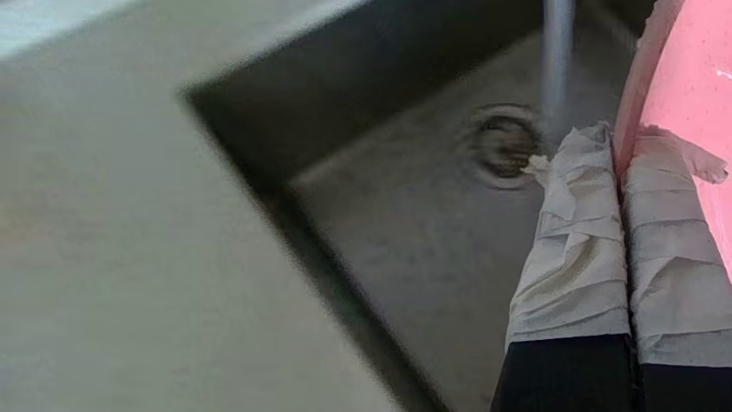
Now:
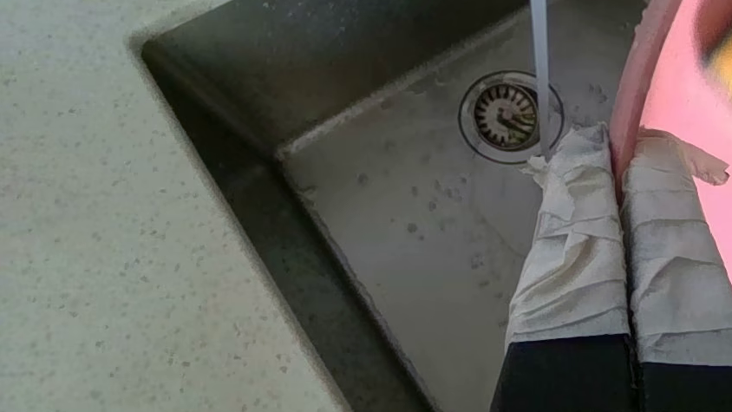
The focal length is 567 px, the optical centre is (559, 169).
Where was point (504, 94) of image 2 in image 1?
[500, 126]
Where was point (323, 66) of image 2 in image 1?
[339, 105]
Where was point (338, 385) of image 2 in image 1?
[394, 395]
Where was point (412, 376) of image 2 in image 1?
[427, 389]
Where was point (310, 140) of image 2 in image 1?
[321, 173]
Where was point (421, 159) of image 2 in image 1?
[426, 188]
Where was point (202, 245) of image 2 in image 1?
[264, 276]
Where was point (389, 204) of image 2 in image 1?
[398, 230]
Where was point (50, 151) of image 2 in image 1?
[116, 194]
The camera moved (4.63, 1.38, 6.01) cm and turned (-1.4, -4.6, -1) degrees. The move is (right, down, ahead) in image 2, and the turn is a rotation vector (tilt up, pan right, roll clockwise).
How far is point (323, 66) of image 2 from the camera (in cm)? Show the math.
Same point in image 1: (339, 105)
Lens distortion: small
With the camera's turn undone = (339, 105) rotated by (1.4, 4.6, 1) degrees = (391, 89)
Parallax in x = 391 - 323 = 68 px
Pixels from centre = 391 - 559 = -168 px
Depth = (focal length * move right - pixels from centre * move ahead) / parallax = (567 * 4.63 - (-168) * 6.01) / 68 = (2625.21 - (-1009.68)) / 68 = 3634.89 / 68 = 53.5 cm
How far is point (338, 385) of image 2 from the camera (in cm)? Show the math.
Same point in image 1: (394, 395)
Lens distortion: small
With the camera's turn undone = (394, 395) rotated by (1.4, 4.6, 1) degrees = (440, 372)
Parallax in x = 440 - 338 = 102 px
Pixels from centre = 440 - 559 = -119 px
Depth = (focal length * move right - pixels from centre * move ahead) / parallax = (567 * 4.63 - (-119) * 6.01) / 102 = (2625.21 - (-715.19)) / 102 = 3340.4 / 102 = 32.7 cm
